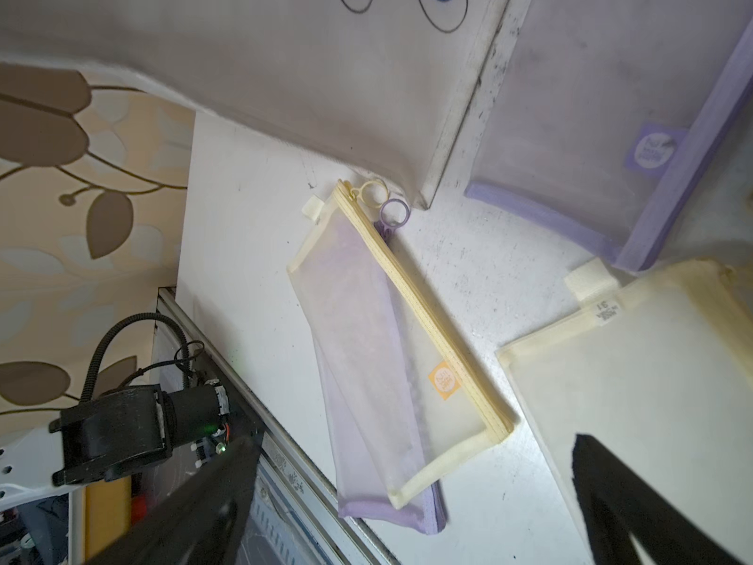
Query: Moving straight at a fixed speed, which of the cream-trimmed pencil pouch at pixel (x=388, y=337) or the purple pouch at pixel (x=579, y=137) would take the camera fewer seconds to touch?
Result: the purple pouch
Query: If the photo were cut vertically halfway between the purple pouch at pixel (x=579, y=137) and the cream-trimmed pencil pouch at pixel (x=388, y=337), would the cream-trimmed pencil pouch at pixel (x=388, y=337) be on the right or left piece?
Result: left
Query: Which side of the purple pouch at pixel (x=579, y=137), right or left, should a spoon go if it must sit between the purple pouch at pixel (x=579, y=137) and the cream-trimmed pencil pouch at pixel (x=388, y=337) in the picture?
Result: left
